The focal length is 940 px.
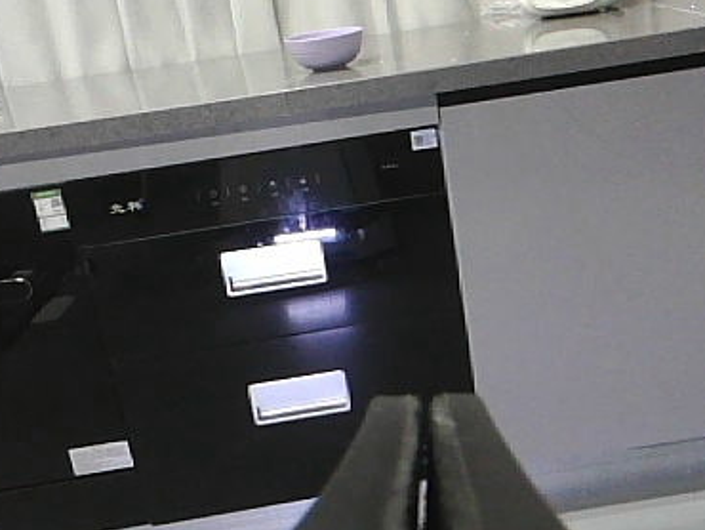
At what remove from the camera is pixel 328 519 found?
88 mm

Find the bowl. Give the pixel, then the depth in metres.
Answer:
(324,44), 1.507 metres

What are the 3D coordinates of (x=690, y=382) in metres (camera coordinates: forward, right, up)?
(1.601, 0.578, -0.201)

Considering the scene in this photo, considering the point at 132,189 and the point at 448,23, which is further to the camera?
the point at 448,23

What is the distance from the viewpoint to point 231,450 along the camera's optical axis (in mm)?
1649

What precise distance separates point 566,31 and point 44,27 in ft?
3.66

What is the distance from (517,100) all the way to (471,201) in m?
0.17

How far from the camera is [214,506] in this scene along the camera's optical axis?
5.538 ft

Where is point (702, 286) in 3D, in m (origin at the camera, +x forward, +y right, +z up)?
(1.535, 0.576, -0.037)

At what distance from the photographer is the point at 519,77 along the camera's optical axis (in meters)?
1.41

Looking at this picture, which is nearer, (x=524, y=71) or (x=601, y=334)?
(x=524, y=71)

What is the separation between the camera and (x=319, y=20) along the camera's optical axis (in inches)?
79.09

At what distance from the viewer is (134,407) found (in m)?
1.62

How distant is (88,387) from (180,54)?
792 millimetres

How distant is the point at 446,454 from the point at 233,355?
150.6 cm

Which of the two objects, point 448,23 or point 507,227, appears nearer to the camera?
point 507,227

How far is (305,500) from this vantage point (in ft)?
5.52

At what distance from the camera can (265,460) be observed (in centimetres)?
165.7
